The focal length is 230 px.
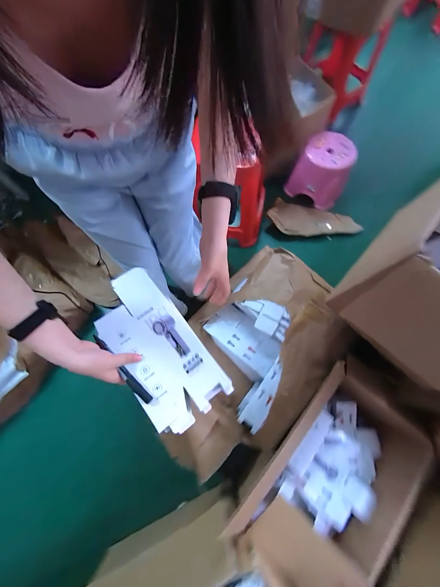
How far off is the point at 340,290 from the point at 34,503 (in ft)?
6.453

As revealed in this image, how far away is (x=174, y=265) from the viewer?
0.701 m

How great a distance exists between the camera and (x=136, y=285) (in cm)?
45.7

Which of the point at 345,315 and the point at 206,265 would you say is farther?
the point at 345,315

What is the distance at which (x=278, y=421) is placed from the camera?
734 mm

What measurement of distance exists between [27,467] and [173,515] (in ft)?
3.450

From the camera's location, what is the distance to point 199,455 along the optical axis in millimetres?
690

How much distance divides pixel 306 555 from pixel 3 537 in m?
1.520

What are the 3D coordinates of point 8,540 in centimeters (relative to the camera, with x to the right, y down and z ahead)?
(-106.3, 123.7, 114.5)

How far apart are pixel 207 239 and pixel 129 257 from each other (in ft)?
1.082

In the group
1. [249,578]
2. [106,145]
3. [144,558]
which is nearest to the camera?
[106,145]

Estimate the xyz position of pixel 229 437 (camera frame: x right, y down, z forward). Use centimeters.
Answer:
(2.9, 45.5, 72.0)

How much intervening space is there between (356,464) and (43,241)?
5.047 feet

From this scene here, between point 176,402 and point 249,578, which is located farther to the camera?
point 249,578

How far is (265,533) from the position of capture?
24.29 inches

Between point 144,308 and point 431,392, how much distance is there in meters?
0.714

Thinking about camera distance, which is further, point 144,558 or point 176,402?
point 144,558

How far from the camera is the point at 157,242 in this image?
637 millimetres

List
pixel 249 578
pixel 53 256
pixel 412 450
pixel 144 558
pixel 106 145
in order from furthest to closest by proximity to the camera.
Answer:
pixel 53 256 → pixel 412 450 → pixel 144 558 → pixel 249 578 → pixel 106 145

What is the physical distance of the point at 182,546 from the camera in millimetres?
589

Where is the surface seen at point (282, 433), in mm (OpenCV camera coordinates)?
(195, 440, 715)

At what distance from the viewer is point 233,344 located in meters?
0.821

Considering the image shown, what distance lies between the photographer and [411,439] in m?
0.672
